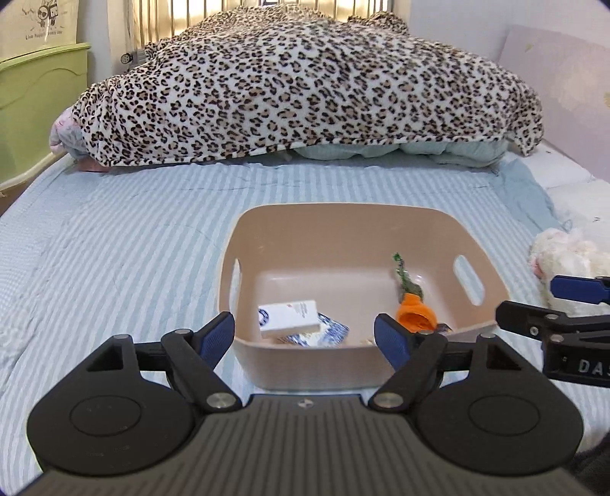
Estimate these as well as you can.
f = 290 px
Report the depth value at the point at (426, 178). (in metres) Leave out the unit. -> 0.652
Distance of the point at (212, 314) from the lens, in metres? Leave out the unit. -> 0.345
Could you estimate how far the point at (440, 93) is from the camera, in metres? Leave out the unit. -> 0.579
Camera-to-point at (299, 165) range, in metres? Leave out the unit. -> 0.662
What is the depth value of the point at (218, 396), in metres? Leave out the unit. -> 0.060
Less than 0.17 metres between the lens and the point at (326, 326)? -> no
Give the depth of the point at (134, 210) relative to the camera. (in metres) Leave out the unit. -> 0.518
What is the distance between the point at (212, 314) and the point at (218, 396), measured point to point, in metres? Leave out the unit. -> 0.305
